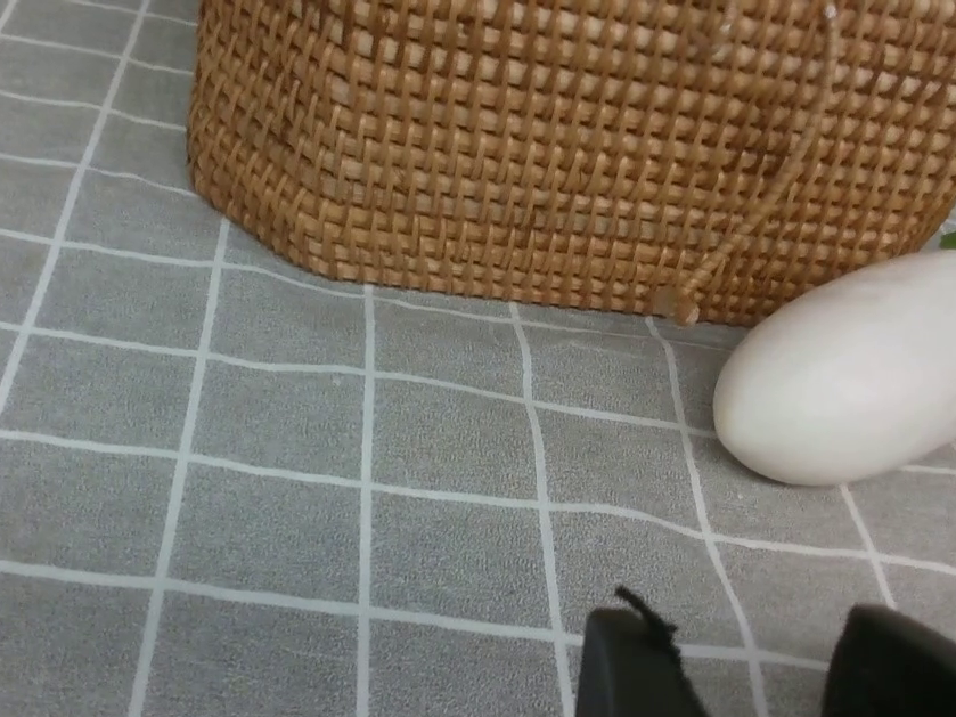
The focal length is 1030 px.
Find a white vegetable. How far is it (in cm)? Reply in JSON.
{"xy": [899, 355], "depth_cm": 28.1}
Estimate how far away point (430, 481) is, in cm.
27.7
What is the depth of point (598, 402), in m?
0.313
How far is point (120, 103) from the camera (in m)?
0.374
